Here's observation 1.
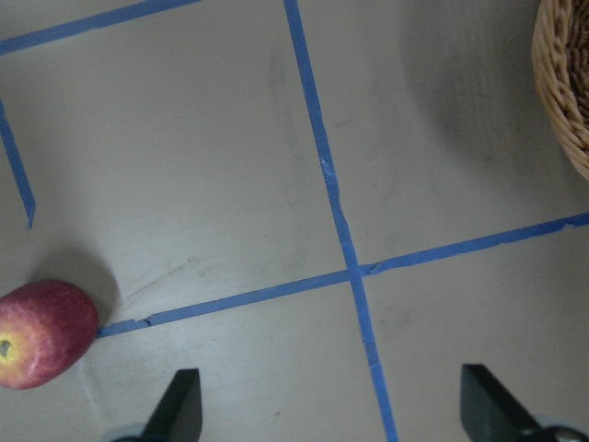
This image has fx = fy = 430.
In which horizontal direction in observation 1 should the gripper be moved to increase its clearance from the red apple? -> Right
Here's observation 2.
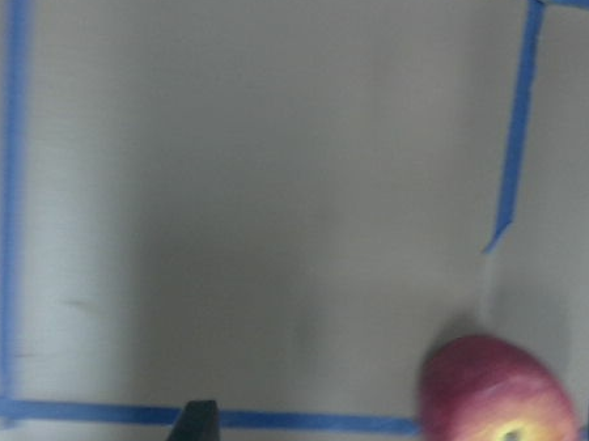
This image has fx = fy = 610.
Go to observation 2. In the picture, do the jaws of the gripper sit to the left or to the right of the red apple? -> Left
